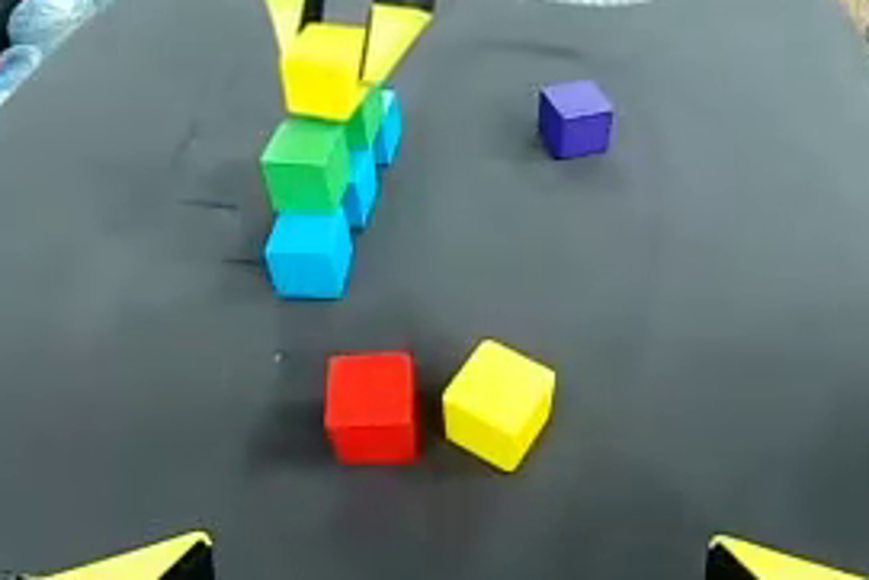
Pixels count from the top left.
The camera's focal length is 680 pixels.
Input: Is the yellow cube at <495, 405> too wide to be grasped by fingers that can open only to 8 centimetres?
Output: no
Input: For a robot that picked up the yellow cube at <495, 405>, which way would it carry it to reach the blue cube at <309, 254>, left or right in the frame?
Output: left
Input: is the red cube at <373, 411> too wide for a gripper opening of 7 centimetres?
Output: no
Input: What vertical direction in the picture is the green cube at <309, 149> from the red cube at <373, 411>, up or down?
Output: up
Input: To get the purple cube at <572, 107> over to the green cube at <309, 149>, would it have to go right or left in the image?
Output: left
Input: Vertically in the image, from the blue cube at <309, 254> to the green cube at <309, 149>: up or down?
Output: up
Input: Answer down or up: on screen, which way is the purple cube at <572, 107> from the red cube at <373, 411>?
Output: up
